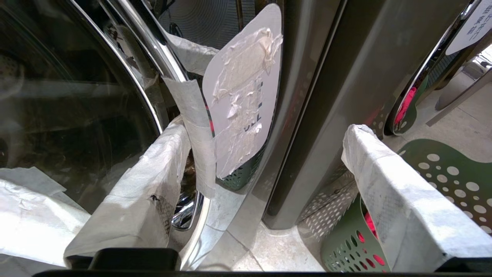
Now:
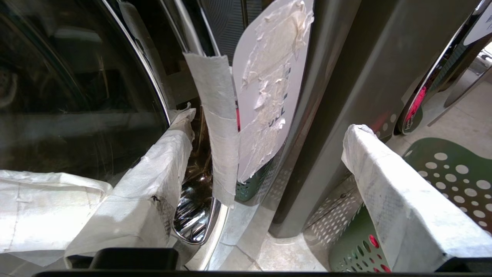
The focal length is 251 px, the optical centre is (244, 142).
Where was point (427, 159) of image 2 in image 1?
[420, 159]
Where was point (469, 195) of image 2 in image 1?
[458, 196]
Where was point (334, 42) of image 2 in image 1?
[322, 50]
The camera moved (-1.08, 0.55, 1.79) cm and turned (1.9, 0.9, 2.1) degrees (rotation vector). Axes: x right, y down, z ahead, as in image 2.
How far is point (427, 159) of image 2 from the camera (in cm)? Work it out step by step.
Same point in image 1: (420, 159)
Lens distortion: small
With the camera's turn undone = (420, 159) rotated by (-1.9, -0.9, -2.1) degrees = (415, 161)
Parallax in x = 415 - 427 = -12 px
Pixels from centre = 415 - 244 = 171 px
Depth = (focal length × move right - pixels from centre × move ahead) / parallax = (251 × (-1.08) - 171 × 1.79) / (-12) = (-271.08 - 306.09) / (-12) = -577.17 / (-12) = 48.1 cm
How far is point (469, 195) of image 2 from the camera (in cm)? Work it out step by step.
Same point in image 1: (458, 196)
Lens distortion: too large to triangulate
Estimated depth ≈ 46.6 cm
